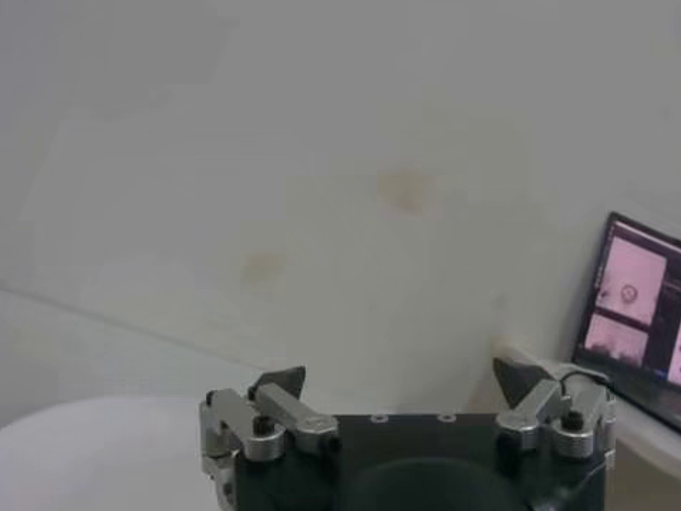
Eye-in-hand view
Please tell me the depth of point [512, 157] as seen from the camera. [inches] Maybe 27.9 in.
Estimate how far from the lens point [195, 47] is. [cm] 67.4 cm.
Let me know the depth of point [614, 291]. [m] About 0.712 m.
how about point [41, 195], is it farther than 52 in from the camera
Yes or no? No.
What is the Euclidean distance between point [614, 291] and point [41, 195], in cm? ~85.2 cm
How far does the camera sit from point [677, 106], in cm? That's 72.8 cm.
